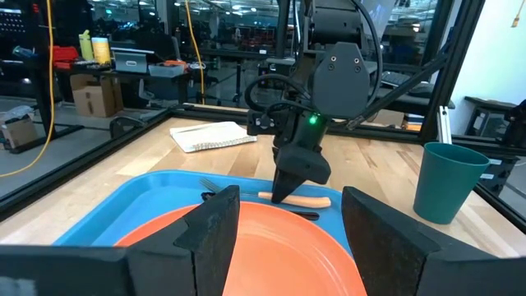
Input: How far should the hand move laterally to line up with the tray located at [161, 191]? [cm] Count right as positive.
Output: -17.6
Input: How far should the hand move laterally to line up with the orange handle located at [315, 202]? [cm] Count right as positive.
Output: +6.5
Input: Along the tool's pointing axis, how far past the tip is the orange handle located at [315, 202]? [cm]
Output: 25.9
Input: Does the TCP fall short of the tray located at [161, 191] after 10 cm along its heading?
Output: Yep.
